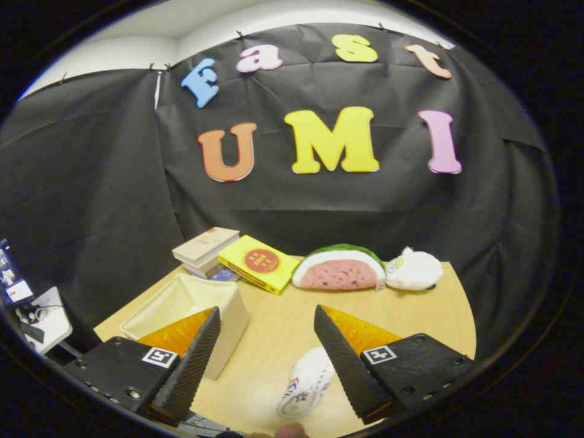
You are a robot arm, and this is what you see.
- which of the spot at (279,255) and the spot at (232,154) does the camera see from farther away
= spot at (232,154)
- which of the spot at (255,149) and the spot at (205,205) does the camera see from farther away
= spot at (205,205)
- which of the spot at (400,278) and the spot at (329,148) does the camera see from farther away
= spot at (329,148)
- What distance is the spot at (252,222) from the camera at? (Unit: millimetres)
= 971
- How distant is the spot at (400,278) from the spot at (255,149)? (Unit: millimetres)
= 838
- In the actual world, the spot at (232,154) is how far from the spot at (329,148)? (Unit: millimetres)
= 466
